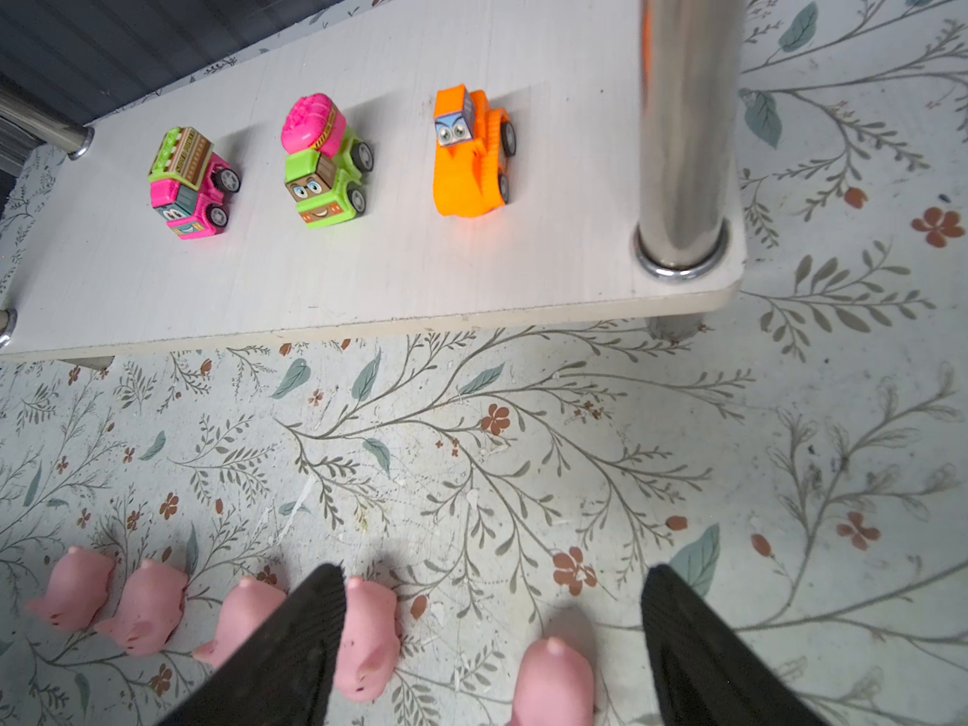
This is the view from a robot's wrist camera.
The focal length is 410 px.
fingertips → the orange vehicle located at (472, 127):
14.5 cm.
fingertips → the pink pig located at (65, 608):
33.2 cm.
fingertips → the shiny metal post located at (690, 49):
10.9 cm.
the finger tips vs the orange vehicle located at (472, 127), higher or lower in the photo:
Lower.
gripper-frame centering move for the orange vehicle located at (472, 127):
0.6 cm to the left, 9.0 cm up.
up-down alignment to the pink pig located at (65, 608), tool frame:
16.4 cm down.
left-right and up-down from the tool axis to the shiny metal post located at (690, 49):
3.6 cm to the right, 10.0 cm up.
